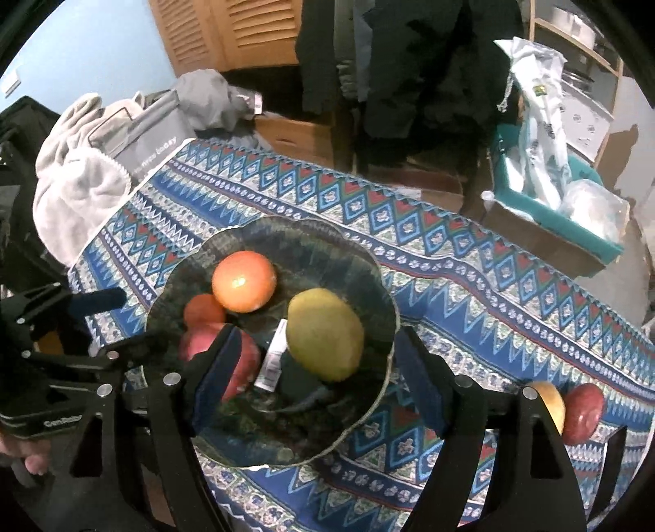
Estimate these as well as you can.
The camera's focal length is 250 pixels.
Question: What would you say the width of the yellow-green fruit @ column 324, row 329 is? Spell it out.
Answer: six centimetres

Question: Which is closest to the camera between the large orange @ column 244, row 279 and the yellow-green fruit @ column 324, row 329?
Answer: the yellow-green fruit

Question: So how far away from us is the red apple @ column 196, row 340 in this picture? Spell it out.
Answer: nineteen centimetres

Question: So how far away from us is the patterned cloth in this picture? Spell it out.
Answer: twenty-one centimetres

